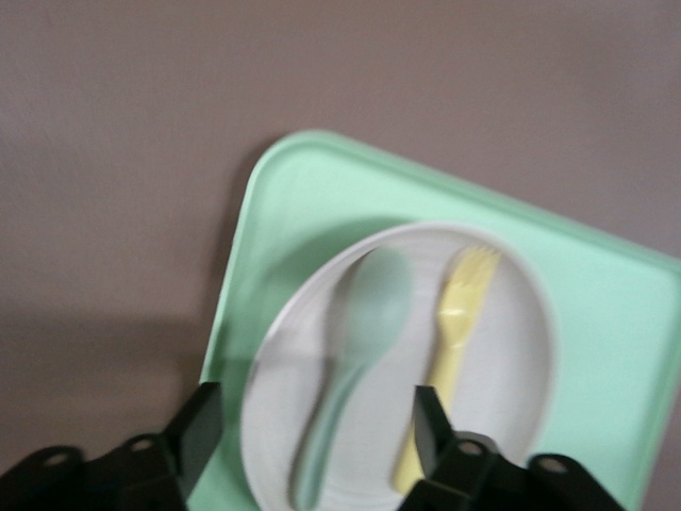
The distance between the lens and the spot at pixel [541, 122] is 25.3 cm.
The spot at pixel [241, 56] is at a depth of 18.4 cm.
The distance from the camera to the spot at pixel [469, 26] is 22.5 cm.
